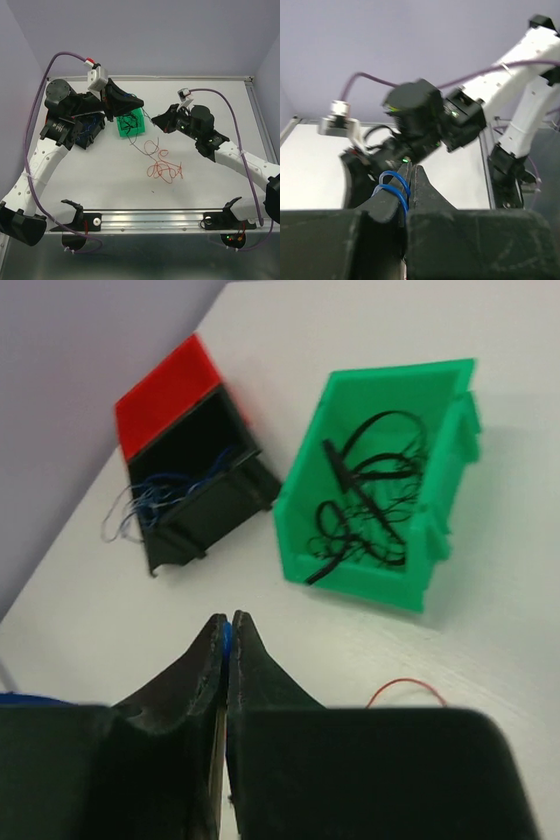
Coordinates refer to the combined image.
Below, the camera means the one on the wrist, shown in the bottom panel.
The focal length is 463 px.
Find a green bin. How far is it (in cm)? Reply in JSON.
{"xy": [374, 586], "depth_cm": 34.0}
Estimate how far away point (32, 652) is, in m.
0.599
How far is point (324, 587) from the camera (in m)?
0.373
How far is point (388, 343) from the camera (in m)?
0.482
